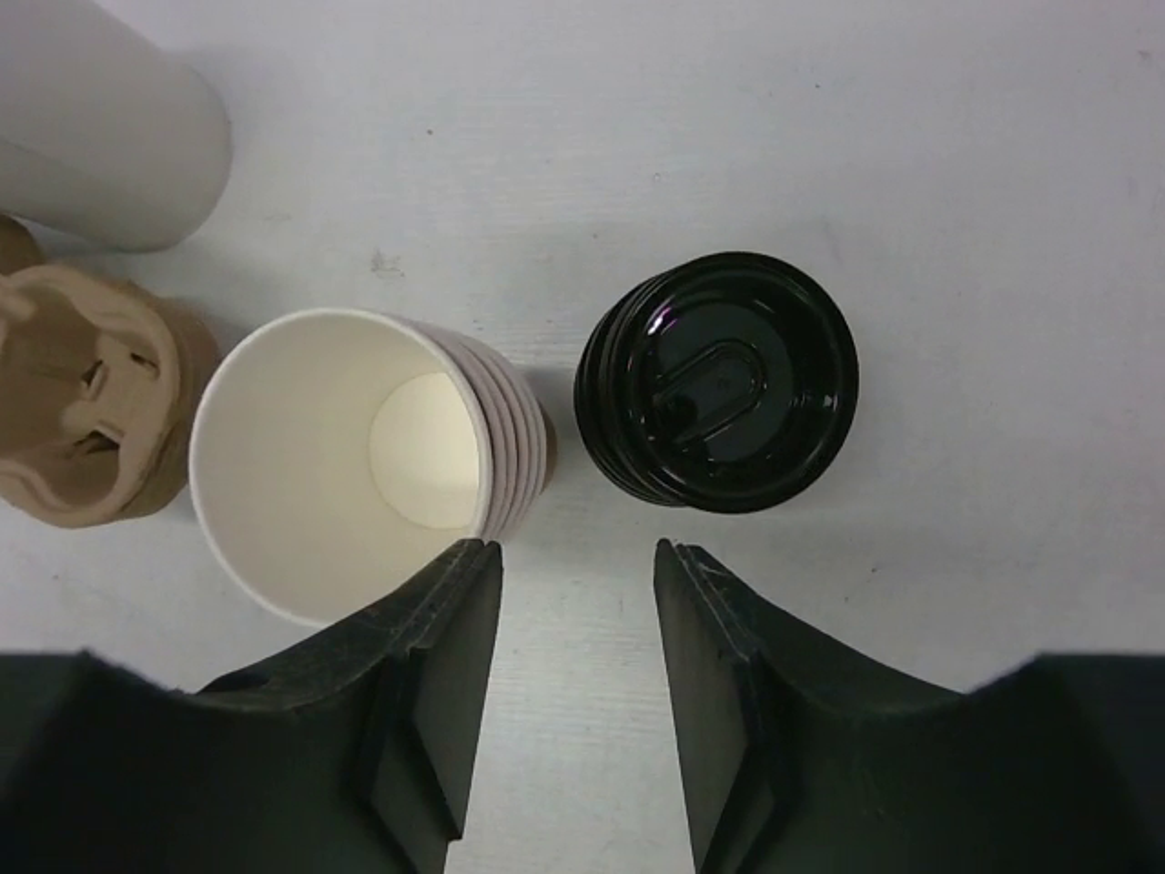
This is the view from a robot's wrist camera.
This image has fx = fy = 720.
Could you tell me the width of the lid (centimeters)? Approximately 8.3 cm.
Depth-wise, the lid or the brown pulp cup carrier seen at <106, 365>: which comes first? The lid.
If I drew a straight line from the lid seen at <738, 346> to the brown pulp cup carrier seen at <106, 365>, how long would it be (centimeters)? Approximately 30.4 cm.
